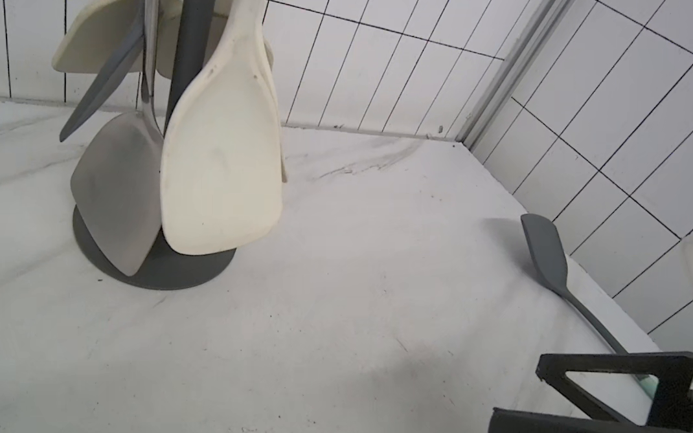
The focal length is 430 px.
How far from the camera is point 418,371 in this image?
1.268 ft

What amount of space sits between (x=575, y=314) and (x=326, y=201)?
320 mm

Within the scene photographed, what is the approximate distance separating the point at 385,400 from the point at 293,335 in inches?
3.39

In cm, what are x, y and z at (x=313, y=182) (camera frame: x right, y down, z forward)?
(-4.1, -3.7, 52.5)

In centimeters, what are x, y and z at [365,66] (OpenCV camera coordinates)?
(2.4, -20.3, 64.9)

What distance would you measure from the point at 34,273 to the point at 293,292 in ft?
0.672

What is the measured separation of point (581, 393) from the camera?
0.297 metres

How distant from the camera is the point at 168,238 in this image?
0.253 metres

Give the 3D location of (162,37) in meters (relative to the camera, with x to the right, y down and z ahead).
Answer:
(-0.121, -0.111, 0.277)

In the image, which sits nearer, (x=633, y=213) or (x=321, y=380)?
(x=321, y=380)

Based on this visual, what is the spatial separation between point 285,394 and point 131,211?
170 millimetres

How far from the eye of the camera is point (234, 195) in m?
0.283

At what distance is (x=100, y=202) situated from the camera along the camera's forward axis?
31.2 centimetres

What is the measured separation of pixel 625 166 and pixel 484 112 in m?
0.240

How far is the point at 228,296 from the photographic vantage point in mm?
349

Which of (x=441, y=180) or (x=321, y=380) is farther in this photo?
(x=441, y=180)

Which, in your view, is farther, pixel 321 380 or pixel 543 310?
pixel 543 310

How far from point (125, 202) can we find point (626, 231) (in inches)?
25.61

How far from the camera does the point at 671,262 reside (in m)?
0.621

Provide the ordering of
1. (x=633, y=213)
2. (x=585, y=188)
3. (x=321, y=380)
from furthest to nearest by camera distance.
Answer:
1. (x=585, y=188)
2. (x=633, y=213)
3. (x=321, y=380)

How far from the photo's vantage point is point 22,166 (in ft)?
1.133

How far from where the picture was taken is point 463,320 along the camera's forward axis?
0.463m

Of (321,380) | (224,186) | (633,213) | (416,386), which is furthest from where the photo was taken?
(633,213)
